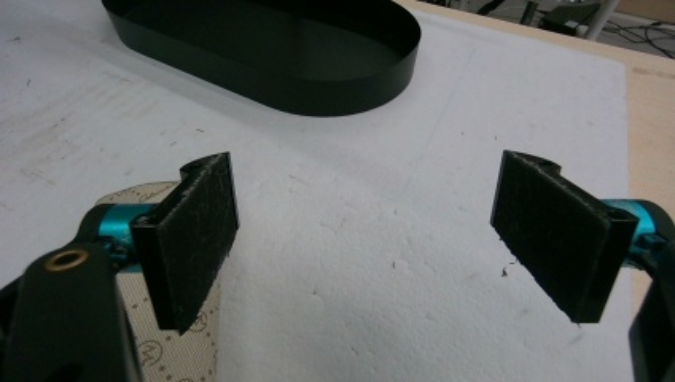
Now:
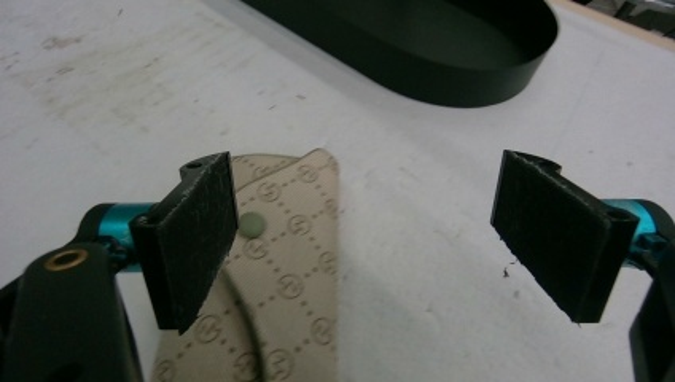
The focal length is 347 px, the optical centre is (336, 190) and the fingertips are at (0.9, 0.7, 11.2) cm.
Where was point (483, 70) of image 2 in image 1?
[362, 79]
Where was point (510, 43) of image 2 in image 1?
[391, 51]
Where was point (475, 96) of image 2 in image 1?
[359, 102]
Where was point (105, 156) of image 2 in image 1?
[12, 212]
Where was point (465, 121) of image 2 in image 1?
[350, 126]
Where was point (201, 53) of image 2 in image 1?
[106, 107]
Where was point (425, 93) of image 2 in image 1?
[314, 108]
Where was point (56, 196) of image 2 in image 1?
out of view
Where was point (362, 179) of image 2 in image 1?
[255, 191]
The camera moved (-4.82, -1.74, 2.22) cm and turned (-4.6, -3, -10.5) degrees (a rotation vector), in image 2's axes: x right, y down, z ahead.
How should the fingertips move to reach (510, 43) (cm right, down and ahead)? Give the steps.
Same point in image 1: (391, 51)
Lens distortion: small
With the camera's turn undone = (391, 51) rotated by (4.6, 3, 10.5) degrees = (440, 31)
Shift in x = 440 − 510 = -70 px
Pixels from centre = 440 − 336 = 104 px
Depth = (focal length × move right − pixels from centre × move ahead) ÷ shift = (347 × (-4.82) − 104 × 2.22) ÷ (-70) = (-1672.54 − 230.88) ÷ (-70) = -1903.42 ÷ (-70) = 27.2 cm
Right of the camera ≈ 13.8 cm
Down from the camera ≈ -11.6 cm
Offset = (right, down, depth) − fingertips = (13.8, -11.6, 27.2) − (0.9, 0.7, 11.2) = (12.9, -12.3, 16.0) cm
Between the fingers? no
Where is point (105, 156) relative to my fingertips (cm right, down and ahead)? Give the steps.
Same point in image 1: (12, 212)
Lens distortion: small
With the camera's turn undone = (12, 212) rotated by (4.6, 3, 10.5) degrees = (47, 129)
Shift in x = 47 − 105 = -58 px
Pixels from centre = 47 − 336 = -289 px
Depth = (focal length × move right − pixels from centre × move ahead) ÷ shift = (347 × (-4.82) − (-289) × 2.22) ÷ (-58) = (-1672.54 − (-641.58)) ÷ (-58) = -1030.96 ÷ (-58) = 17.8 cm
Right of the camera ≈ -12.0 cm
Down from the camera ≈ -1.7 cm
Offset = (right, down, depth) − fingertips = (-12.0, -1.7, 17.8) − (0.9, 0.7, 11.2) = (-12.9, -2.4, 6.6) cm
Between the fingers? no
